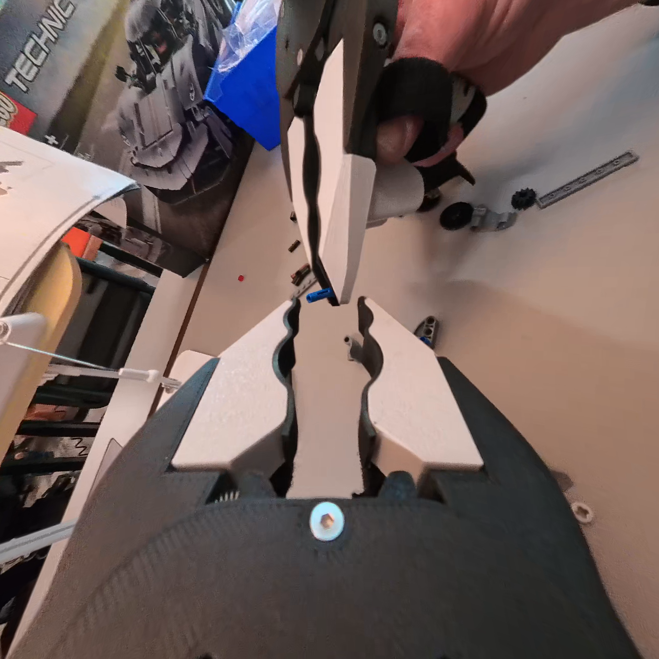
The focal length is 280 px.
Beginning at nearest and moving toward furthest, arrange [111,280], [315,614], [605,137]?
[315,614]
[605,137]
[111,280]

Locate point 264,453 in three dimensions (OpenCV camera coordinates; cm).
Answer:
(-1.6, 3.0, 6.7)

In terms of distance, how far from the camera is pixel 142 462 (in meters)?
0.062

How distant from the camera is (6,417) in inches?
7.30

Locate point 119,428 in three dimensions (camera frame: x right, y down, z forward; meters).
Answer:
(-0.331, 0.156, 0.435)

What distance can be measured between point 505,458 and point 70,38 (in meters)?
0.518

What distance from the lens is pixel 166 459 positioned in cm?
6.3

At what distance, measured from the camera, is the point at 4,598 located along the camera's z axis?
1.467m

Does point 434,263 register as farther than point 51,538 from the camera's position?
No

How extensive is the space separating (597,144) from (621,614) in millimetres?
245

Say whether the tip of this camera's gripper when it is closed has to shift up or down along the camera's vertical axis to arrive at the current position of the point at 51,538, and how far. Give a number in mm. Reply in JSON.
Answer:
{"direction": "down", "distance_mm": 198}

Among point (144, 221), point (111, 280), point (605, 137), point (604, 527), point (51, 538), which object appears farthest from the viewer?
point (111, 280)

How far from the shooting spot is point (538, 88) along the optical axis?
20.7 cm

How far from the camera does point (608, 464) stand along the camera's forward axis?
0.129 m

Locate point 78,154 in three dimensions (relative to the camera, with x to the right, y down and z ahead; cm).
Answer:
(-28.2, -19.6, 31.0)

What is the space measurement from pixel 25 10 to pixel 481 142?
0.450 meters

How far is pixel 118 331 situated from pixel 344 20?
128.7 cm

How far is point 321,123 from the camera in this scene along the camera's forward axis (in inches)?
4.89

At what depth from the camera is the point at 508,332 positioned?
6.68 inches

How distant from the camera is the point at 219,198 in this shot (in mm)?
442

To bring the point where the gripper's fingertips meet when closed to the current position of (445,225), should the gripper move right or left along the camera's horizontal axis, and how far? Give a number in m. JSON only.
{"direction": "right", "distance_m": 0.089}

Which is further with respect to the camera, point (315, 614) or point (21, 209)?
point (21, 209)

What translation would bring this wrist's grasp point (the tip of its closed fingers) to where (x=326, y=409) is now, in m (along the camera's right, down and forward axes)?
(-0.003, 0.081, 0.076)

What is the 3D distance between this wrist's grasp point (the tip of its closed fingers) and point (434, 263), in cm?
10.6

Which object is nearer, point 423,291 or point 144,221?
point 423,291

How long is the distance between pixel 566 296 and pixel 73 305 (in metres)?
0.330

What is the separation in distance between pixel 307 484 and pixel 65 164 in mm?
339
